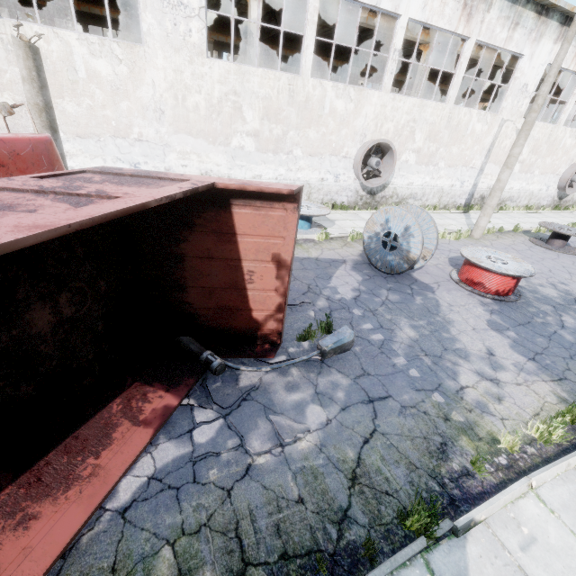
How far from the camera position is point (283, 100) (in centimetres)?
1178

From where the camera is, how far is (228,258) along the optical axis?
15.1 feet

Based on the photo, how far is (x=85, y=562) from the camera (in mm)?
2840

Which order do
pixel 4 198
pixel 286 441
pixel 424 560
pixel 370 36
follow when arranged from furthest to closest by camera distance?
pixel 370 36 > pixel 286 441 > pixel 424 560 > pixel 4 198

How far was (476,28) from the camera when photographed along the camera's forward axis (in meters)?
13.2

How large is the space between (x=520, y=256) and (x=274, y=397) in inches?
514

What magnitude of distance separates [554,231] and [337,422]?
16.0m

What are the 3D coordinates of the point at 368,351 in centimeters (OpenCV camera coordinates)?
(167, 132, 598)

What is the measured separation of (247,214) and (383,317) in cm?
451

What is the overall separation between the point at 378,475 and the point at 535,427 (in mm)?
2851

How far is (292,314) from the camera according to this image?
6.75m

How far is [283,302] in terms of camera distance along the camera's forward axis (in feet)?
16.9

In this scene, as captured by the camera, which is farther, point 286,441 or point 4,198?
point 286,441

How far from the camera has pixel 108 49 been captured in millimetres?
9195

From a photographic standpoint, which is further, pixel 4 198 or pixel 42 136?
pixel 42 136

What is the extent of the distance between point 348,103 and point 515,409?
12963 millimetres

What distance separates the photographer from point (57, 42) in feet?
28.6

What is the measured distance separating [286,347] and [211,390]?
169cm

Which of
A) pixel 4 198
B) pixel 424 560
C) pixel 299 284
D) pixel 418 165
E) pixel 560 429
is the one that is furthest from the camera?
pixel 418 165

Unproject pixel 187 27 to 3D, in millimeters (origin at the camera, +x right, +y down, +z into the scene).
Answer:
(-3346, -8686, 9602)

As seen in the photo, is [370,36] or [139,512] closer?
[139,512]

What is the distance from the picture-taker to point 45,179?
9.59 ft

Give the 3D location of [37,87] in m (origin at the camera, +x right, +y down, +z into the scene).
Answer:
(-4.99, -3.99, 5.74)
